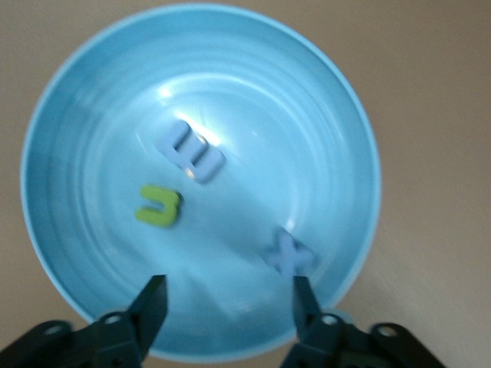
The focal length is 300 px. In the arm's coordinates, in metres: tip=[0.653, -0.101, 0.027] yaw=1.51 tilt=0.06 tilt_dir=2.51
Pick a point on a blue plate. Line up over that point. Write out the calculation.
Blue plate: at (92, 115)
Going straight down, the gripper lands at: (230, 285)
Error right in the picture: about -0.077 m
Error up in the picture: about 0.104 m
Picture right, in the arm's axes = (cos(yaw), sin(yaw)) = (cos(1.51), sin(1.51)) = (0.061, 0.998)
Picture up, in the arm's axes = (-sin(yaw), cos(yaw)) = (-0.998, 0.061)
Move = error right * picture right + error up * picture up = -0.077 * (0.061, 0.998) + 0.104 * (-0.998, 0.061) = (-0.108, -0.071) m
New position = tip + move = (0.653, -0.101) + (-0.108, -0.071) = (0.545, -0.172) m
Distance to move = sqrt((-0.108)^2 + (-0.071)^2) = 0.129 m
Lined up already (within 0.02 m)? 0.129 >= 0.02, so no
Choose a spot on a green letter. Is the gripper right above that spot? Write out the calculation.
Green letter: at (170, 208)
Going straight down, the gripper lands at: (230, 285)
Error right in the picture: about -0.034 m
Error up in the picture: about 0.049 m
Picture right, in the arm's axes = (cos(yaw), sin(yaw)) = (cos(1.51), sin(1.51)) = (0.061, 0.998)
Picture up, in the arm's axes = (-sin(yaw), cos(yaw)) = (-0.998, 0.061)
Move = error right * picture right + error up * picture up = -0.034 * (0.061, 0.998) + 0.049 * (-0.998, 0.061) = (-0.051, -0.031) m
New position = tip + move = (0.653, -0.101) + (-0.051, -0.031) = (0.602, -0.132) m
Distance to move = sqrt((-0.051)^2 + (-0.031)^2) = 0.060 m
Lined up (within 0.02 m)? 0.060 >= 0.02, so no
